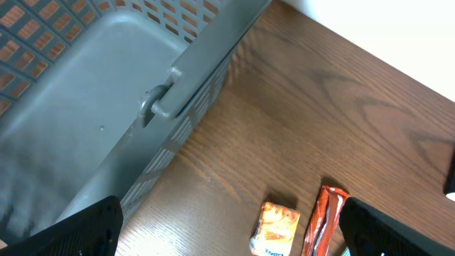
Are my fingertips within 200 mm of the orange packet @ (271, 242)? nope
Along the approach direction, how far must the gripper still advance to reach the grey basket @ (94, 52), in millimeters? 286 mm
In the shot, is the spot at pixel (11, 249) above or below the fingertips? below
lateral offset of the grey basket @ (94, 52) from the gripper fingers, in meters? left 0.202 m
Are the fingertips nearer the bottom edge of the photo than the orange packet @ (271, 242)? nope
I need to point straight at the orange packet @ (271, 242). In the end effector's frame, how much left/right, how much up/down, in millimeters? right 59 mm, down 211 mm
